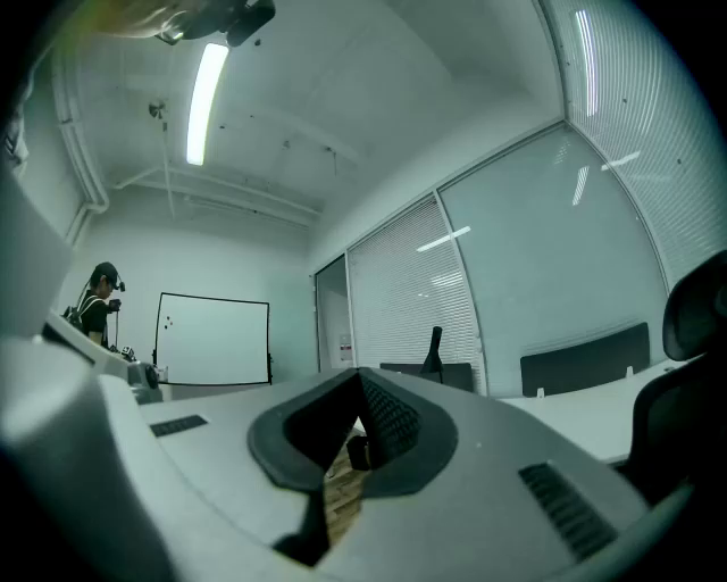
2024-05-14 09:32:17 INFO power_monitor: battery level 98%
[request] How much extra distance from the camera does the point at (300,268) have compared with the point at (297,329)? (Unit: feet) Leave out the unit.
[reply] 1.2
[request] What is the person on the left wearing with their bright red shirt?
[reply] The person's shirt is black, not bright red, and they are wearing a dark cap with it.
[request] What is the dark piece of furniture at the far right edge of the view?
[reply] An office chair
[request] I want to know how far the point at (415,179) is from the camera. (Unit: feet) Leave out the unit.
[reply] 4.8
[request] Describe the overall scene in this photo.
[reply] This is a fisheye view of an office-like room with pale walls, exposed ceiling pipes and a long bright ceiling light. A person in dark clothing stands on the left, and glass partitions, some with blinds, run along the right. A pale surface with a dark-rimmed opening fills the foreground.
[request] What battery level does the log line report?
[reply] 98%
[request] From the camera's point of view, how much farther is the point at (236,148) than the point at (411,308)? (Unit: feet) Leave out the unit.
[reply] 0.7
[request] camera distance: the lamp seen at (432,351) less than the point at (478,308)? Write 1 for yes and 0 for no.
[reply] 1
